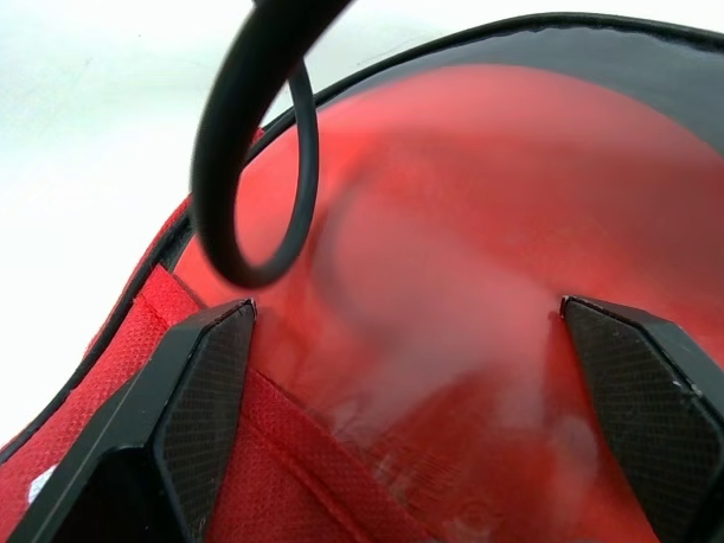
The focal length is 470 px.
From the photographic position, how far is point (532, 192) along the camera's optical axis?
115 millimetres

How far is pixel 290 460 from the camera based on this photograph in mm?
86

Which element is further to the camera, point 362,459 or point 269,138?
point 269,138

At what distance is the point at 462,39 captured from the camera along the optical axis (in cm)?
16.9

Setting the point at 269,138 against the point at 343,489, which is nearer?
the point at 343,489

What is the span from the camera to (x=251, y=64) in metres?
0.061

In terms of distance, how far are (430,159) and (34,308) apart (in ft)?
0.385

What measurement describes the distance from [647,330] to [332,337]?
0.059m

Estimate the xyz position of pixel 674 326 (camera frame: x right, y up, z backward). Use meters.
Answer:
(0.051, -0.009, -0.075)

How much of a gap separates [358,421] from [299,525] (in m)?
0.021

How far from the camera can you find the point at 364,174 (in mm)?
120

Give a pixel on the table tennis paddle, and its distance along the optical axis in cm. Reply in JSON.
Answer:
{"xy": [485, 263], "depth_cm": 10.8}

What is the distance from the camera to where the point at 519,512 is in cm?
8.3

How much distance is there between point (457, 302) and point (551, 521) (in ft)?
0.148

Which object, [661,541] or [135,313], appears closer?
[661,541]

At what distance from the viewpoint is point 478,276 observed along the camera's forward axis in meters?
0.106

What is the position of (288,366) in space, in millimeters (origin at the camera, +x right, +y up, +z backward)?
(-16, -20, -99)

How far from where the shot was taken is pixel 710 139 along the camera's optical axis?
11.8 cm
